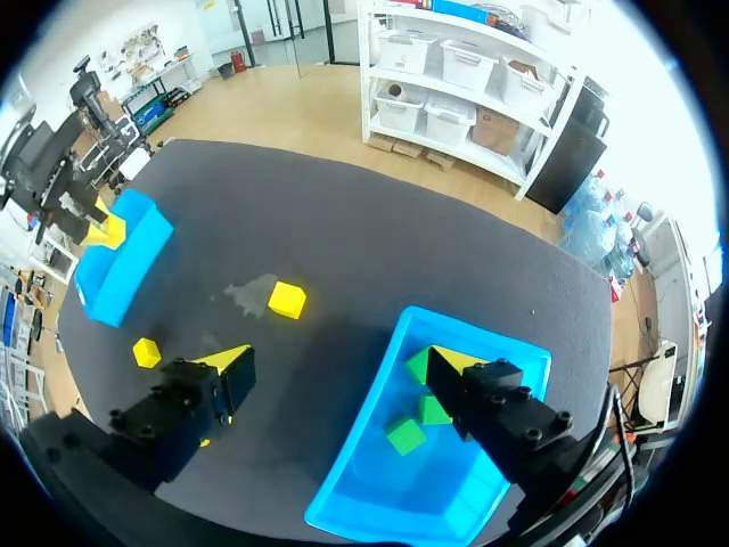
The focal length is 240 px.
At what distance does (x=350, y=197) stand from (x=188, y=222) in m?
0.284

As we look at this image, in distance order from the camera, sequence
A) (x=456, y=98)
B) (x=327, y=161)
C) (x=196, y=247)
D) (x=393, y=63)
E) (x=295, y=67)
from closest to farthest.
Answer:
1. (x=196, y=247)
2. (x=327, y=161)
3. (x=393, y=63)
4. (x=456, y=98)
5. (x=295, y=67)

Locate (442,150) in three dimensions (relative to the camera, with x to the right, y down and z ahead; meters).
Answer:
(0.554, -0.689, 1.251)

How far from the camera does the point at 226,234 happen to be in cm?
33.2

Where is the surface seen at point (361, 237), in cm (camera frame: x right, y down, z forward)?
(1.5, -3.7, 31.5)

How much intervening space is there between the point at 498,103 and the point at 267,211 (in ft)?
4.011

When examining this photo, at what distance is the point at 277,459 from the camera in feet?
0.644

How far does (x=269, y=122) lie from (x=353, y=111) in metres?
0.717

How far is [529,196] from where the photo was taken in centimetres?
120.2

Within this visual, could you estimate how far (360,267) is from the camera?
0.972ft

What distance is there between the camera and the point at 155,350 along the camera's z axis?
0.800 feet

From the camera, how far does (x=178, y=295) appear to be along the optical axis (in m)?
0.291

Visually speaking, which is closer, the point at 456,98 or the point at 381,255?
the point at 381,255

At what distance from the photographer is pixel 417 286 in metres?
0.281

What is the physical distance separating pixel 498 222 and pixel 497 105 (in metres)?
1.034

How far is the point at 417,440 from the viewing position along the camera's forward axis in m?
0.174

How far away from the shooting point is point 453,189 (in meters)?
1.252

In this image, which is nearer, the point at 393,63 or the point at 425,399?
the point at 425,399

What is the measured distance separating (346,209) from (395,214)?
2.75 inches

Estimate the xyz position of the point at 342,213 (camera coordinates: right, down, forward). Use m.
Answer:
(-0.011, -0.074, 0.334)

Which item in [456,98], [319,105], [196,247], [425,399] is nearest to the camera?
[425,399]

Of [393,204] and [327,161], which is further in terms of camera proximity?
[327,161]

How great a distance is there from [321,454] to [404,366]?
0.446ft
